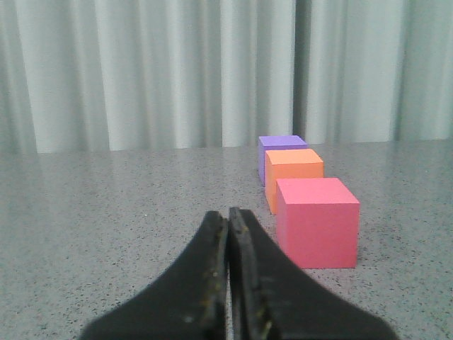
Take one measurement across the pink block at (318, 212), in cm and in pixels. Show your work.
Real size ≈ 8.3 cm
Edges: (318, 178), (318, 268)
Size in the image = 268 - 178 = 90 px
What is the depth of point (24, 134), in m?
0.720
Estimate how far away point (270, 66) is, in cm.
69.5
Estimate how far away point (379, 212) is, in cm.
40.5
